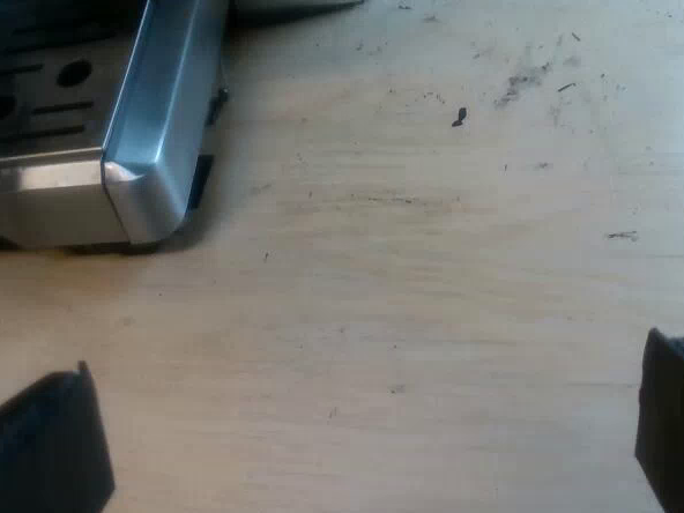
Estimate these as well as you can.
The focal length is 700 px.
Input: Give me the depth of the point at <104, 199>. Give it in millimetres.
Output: It's about 327 mm away.
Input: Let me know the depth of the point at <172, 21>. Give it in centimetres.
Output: Approximately 37.3 cm.
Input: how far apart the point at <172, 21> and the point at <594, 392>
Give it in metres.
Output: About 0.274 m.
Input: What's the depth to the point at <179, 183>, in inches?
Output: Looks like 13.6 in.
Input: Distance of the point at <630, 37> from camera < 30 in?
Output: yes
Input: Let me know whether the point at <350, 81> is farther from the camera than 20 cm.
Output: yes
